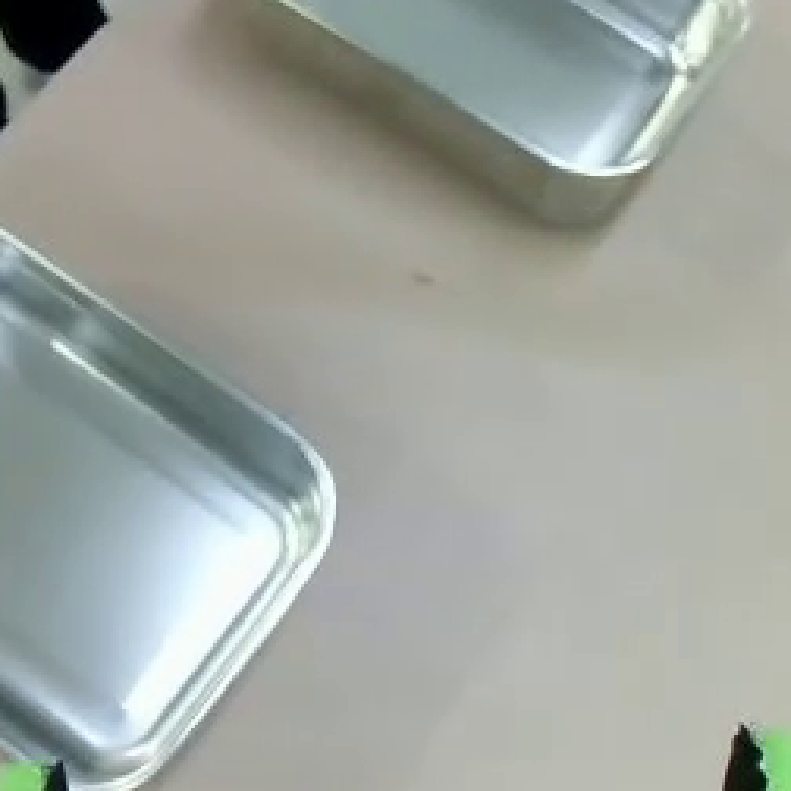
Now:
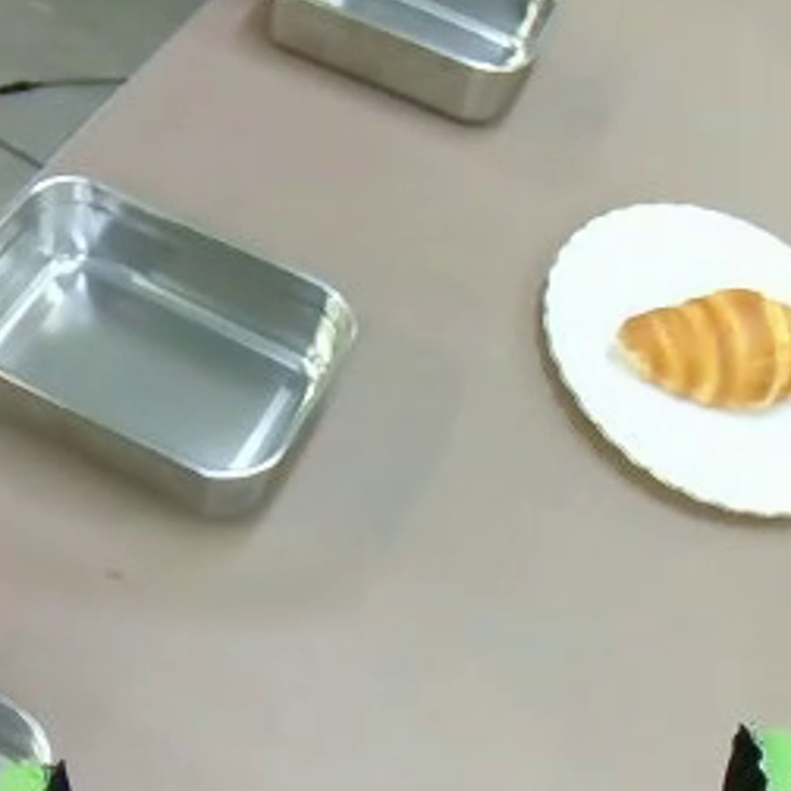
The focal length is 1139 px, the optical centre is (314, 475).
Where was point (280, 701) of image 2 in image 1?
[613, 462]
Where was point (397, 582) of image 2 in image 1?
[762, 334]
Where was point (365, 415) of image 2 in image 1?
[738, 126]
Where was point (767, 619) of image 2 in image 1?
out of view
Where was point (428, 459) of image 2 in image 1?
out of view
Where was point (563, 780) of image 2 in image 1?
out of view
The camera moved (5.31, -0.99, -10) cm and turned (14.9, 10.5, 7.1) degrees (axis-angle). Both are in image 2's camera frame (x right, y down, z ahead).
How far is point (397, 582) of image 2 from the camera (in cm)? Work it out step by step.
Same point in image 1: (762, 334)
Lens distortion: too large to triangulate
Depth: about 54.0 cm
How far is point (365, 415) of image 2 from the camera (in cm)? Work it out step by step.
Same point in image 1: (738, 126)
Lens distortion: too large to triangulate
Depth: about 58.8 cm
